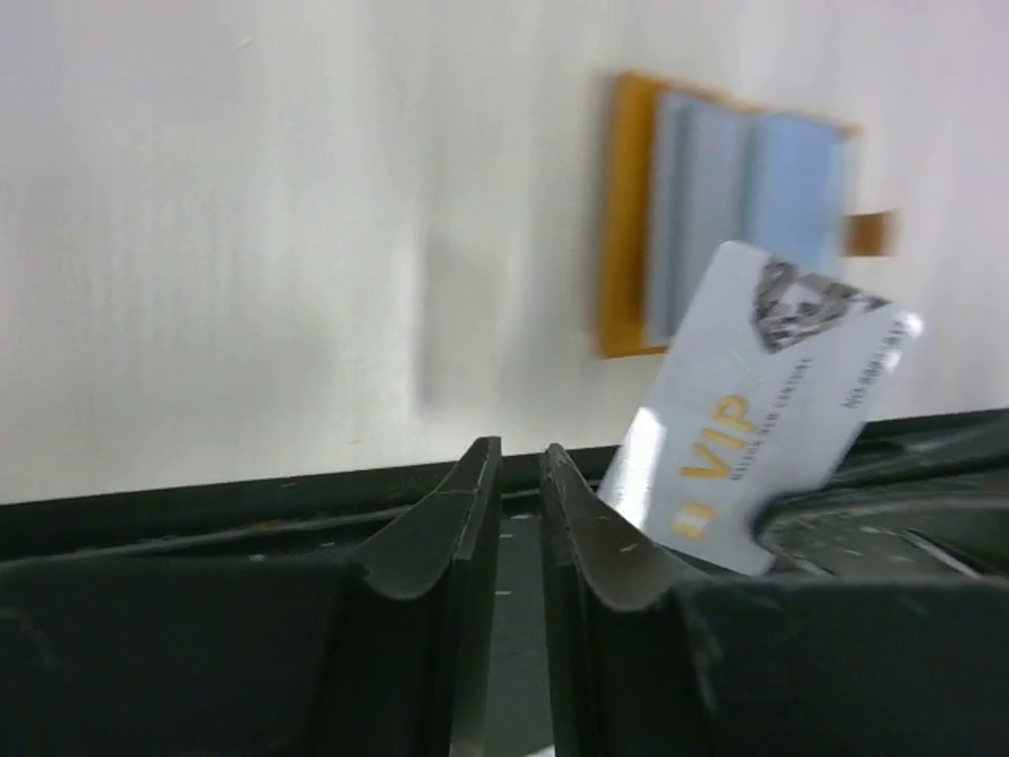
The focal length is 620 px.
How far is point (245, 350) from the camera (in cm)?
18.3
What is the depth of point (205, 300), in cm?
17.4
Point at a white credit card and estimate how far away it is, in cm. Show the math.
Pixel: (782, 355)
Edge pixels: (687, 554), (825, 276)
Size in the image = √((825 - 687)² + (554 - 276)²) = 310 px
Actual size ≈ 8.4 cm
Distance from the camera = focal length · actual size / size in the image = 620 · 8.4 / 310 = 16.8 cm
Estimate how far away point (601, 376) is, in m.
0.255
